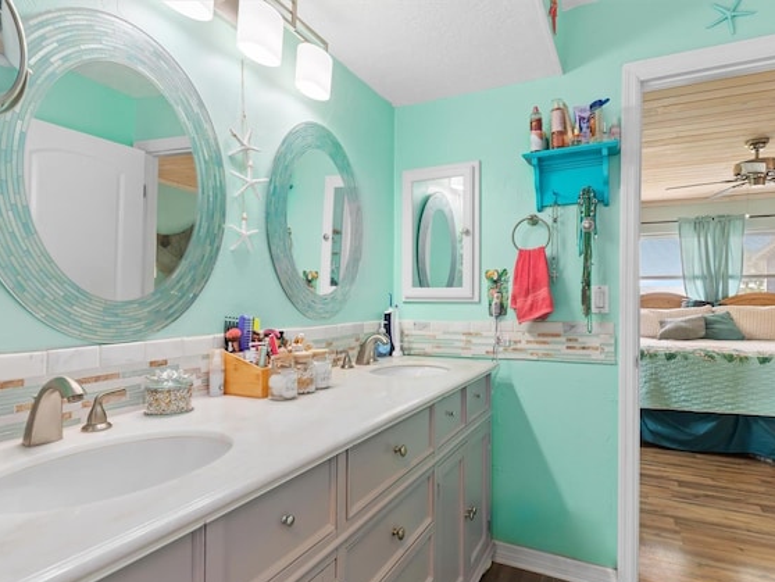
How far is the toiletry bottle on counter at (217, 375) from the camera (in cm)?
134.0
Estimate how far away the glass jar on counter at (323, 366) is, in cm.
147.7
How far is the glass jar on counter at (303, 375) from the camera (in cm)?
140.4
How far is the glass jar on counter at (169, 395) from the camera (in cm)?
112.9
